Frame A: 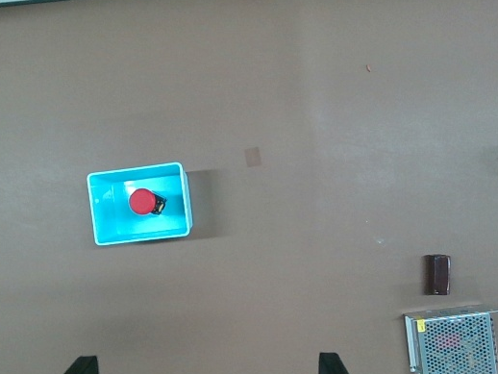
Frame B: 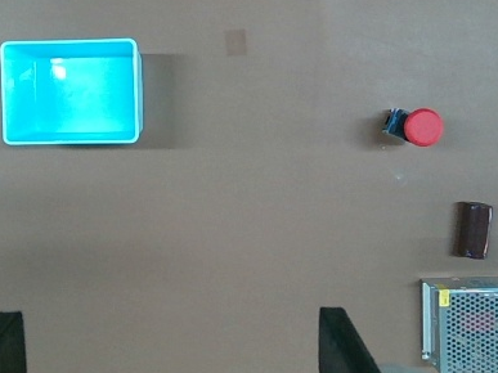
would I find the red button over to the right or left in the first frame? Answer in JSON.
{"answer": "left"}
